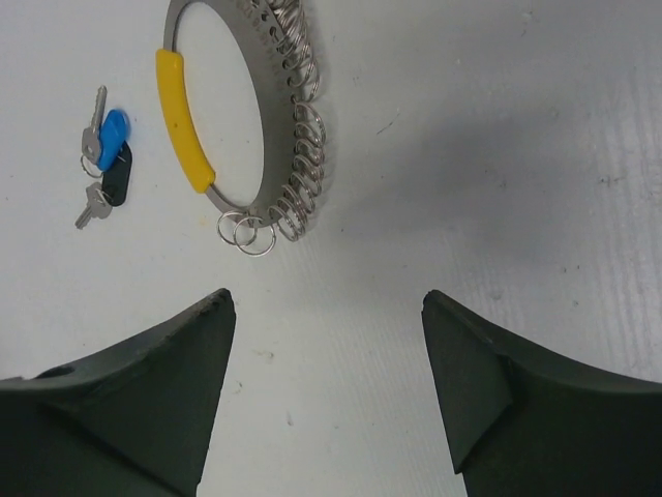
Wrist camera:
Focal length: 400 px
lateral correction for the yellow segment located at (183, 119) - left
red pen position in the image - not in this picture
